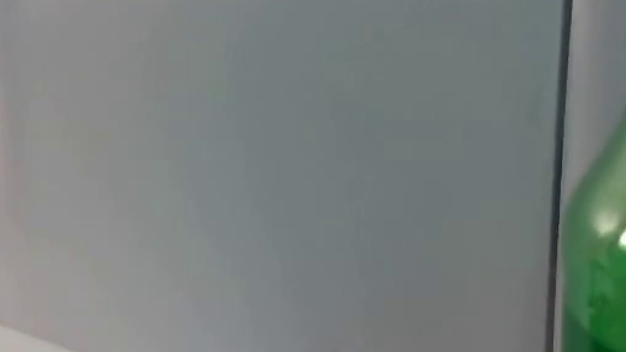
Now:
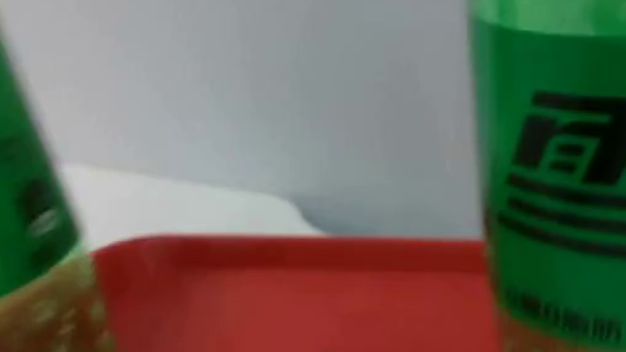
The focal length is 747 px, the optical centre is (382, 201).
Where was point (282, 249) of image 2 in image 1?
out of view
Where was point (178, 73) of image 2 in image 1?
[197, 284]
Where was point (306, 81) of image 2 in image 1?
[334, 314]
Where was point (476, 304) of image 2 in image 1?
out of view
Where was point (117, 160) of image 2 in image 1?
out of view
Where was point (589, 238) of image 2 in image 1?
out of view
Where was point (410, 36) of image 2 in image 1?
[458, 283]
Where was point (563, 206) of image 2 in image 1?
out of view
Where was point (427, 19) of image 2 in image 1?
[480, 268]
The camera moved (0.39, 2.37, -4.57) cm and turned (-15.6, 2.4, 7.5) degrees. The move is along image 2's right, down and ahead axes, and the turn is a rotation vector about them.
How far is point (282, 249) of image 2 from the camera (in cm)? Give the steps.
In image 1: out of view, so can't triangulate
Depth ≈ 35.8 cm
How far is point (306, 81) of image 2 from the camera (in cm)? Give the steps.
In image 1: (334, 314)
Lens distortion: small
With the camera's turn undone = (334, 314) rotated by (15.6, -2.4, -7.5) degrees = (304, 117)
Shift in y = 117 - 81 = 36 px
Pixels from centre = 117 - 201 = -84 px
Depth = (focal length * move down - pixels from centre * move ahead) / shift = (747 * 2.37 - (-84) * (-4.57)) / 36 = (1770.39 - 383.88) / 36 = 1386.51 / 36 = 38.5 cm
